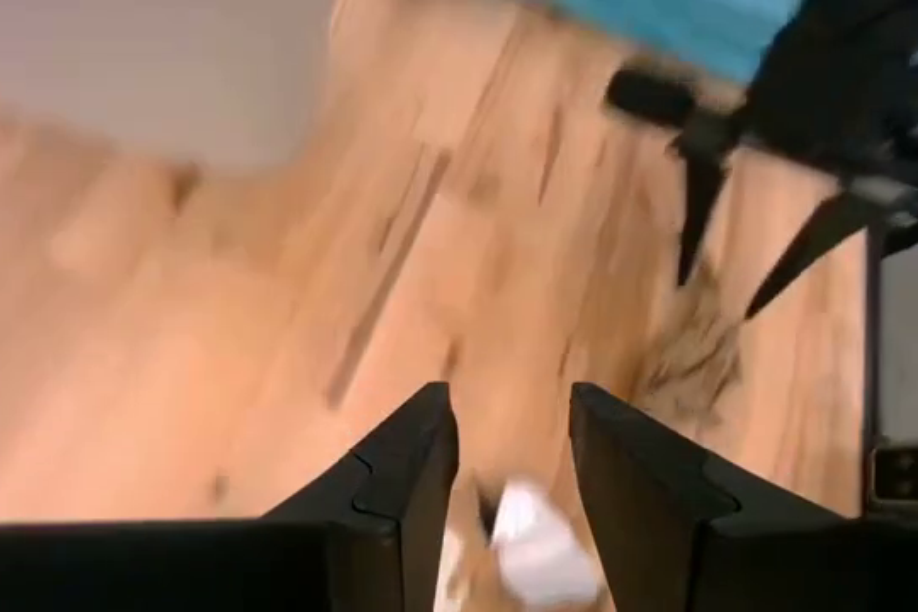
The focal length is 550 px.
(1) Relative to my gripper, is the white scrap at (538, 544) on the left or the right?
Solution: For the white scrap at (538, 544), it's right.
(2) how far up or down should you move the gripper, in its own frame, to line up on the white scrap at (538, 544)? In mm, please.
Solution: Shift 161 mm down.
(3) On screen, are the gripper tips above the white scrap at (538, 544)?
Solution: Yes.
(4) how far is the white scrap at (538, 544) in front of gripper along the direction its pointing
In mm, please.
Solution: About 137 mm along the axis.
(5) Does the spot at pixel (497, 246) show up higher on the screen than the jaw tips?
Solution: Yes.
